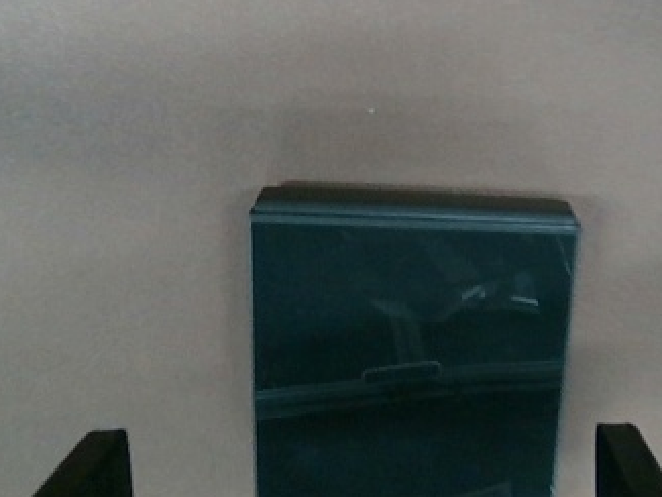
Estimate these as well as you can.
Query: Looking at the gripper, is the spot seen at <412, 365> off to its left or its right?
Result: right
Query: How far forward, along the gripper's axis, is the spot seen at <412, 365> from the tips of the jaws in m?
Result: 0.013 meters
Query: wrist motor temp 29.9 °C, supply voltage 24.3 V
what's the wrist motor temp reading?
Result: The wrist motor is at 29.9 °C.
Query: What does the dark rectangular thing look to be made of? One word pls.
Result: Plastic
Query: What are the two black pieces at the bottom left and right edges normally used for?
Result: Gripping and holding objects
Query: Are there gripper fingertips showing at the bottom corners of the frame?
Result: Yes, both corners
